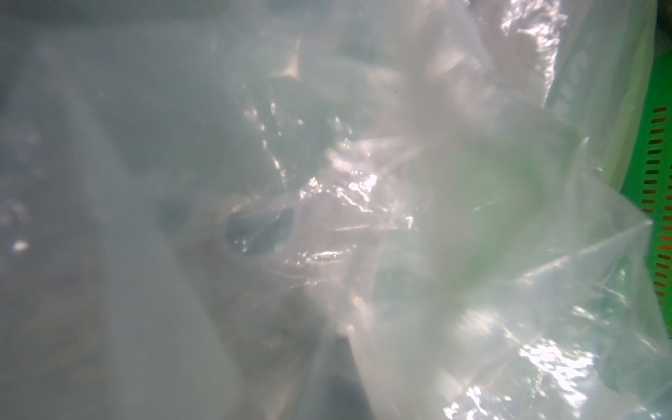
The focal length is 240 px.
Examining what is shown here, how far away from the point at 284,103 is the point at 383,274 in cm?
6.5

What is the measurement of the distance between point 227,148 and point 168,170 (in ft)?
0.05

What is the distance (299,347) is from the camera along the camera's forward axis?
0.08m

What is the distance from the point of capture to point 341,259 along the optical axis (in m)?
0.08

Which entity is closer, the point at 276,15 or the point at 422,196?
the point at 276,15

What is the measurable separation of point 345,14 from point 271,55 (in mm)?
24

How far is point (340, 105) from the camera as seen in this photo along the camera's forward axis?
7.3cm

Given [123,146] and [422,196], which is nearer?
[123,146]

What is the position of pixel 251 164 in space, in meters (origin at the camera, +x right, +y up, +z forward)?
(-0.023, 0.013, 0.066)

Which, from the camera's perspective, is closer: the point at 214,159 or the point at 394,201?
the point at 214,159

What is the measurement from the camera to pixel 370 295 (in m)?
0.09

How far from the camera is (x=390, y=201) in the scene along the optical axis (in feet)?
0.28

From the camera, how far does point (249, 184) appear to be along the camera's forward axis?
2.67 inches

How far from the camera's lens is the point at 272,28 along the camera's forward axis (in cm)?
6.3

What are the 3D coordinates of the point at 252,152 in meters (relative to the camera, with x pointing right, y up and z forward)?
(-0.022, 0.016, 0.066)

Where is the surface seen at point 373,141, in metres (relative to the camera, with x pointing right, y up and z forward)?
(0.014, 0.022, 0.078)

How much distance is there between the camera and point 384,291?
0.300 ft

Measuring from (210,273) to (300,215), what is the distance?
0.03 metres

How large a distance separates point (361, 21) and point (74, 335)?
11.3cm

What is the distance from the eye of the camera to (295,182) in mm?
72
